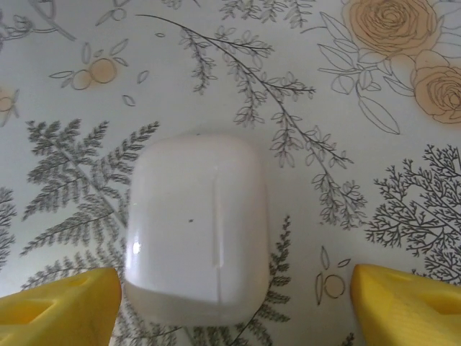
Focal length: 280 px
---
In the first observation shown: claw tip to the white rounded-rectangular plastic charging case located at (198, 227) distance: 2.2 centimeters
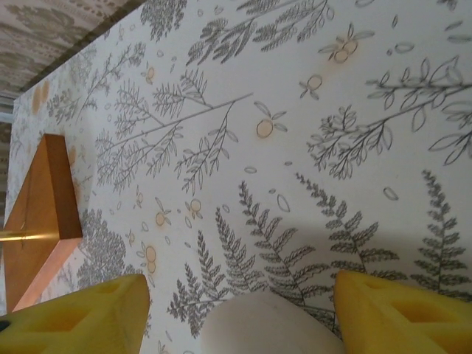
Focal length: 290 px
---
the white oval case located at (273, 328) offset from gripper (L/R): right by 1.0 centimeters
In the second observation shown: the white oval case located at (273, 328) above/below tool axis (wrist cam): down by 1.0 centimeters
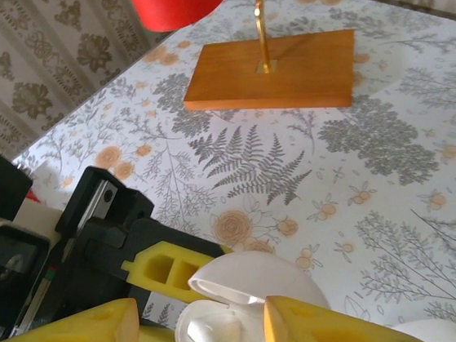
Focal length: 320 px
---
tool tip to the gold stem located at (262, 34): 37.6 centimeters
